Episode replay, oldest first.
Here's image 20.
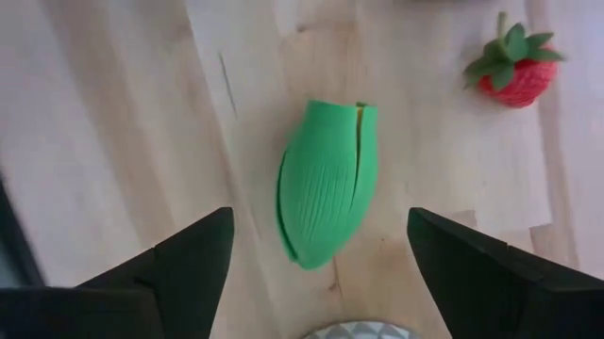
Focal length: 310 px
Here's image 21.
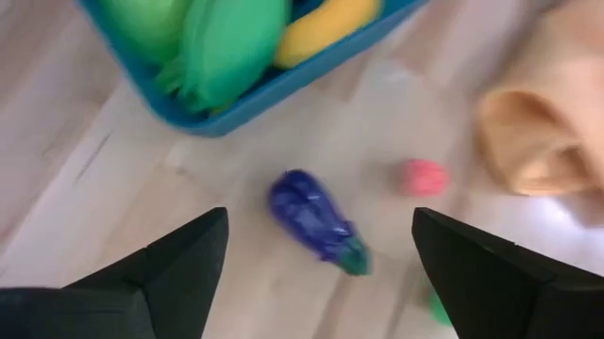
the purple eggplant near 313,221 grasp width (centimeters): 2.6
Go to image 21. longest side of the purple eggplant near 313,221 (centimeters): 7.5
